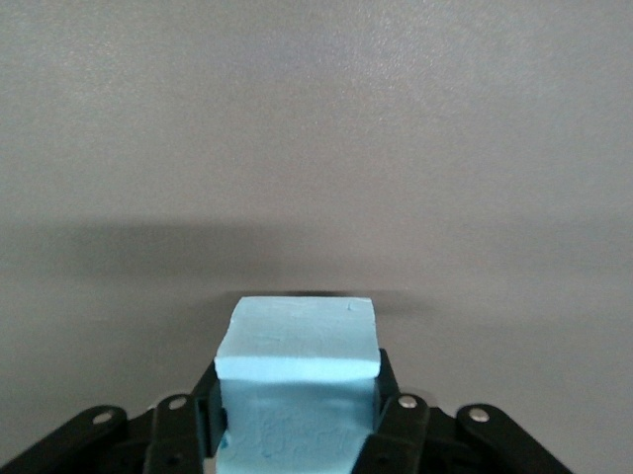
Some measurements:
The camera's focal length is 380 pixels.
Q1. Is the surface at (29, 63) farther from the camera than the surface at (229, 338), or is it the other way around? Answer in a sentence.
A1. That would be the surface at (29, 63).

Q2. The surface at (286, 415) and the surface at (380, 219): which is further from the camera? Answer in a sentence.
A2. The more distant is the surface at (380, 219).

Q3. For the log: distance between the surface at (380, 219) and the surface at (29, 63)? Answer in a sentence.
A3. It's about 7.5 inches.

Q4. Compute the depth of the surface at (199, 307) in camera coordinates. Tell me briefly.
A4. 8.5 inches from the camera.

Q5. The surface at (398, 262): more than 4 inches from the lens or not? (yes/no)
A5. Yes.

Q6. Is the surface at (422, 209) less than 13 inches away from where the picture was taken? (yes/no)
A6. Yes.

